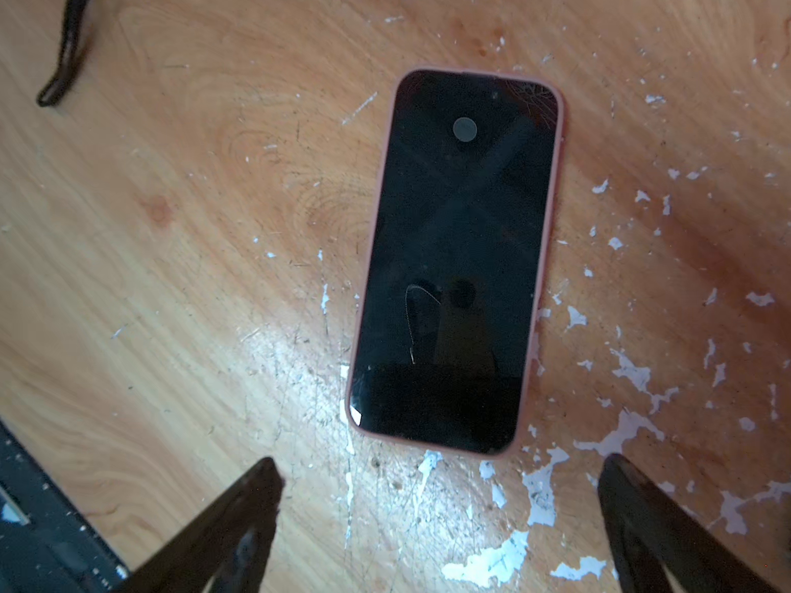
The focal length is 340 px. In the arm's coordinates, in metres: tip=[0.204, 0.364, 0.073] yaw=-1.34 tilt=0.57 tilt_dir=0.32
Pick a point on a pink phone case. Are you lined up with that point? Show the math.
Pink phone case: pixel (430, 68)
Going straight down, the gripper lands at: (451, 422)
Error right in the image ≈ -0.010 m
Error up in the image ≈ 0.147 m
Image right, in the arm's axes = (cos(yaw), sin(yaw)) = (cos(-1.34), sin(-1.34)) = (0.229, -0.973)
Image up, in the arm's axes = (-sin(yaw), cos(yaw)) = (0.973, 0.229)
Move = error right * image right + error up * image up = -0.010 * (0.229, -0.973) + 0.147 * (0.973, 0.229) = (0.141, 0.043) m
New position = tip + move = (0.204, 0.364) + (0.141, 0.043) = (0.345, 0.407) m
Distance to move = sqrt(0.141^2 + 0.043^2) = 0.147 m
Lined up (within 0.02 m)? 0.147 >= 0.02, so no
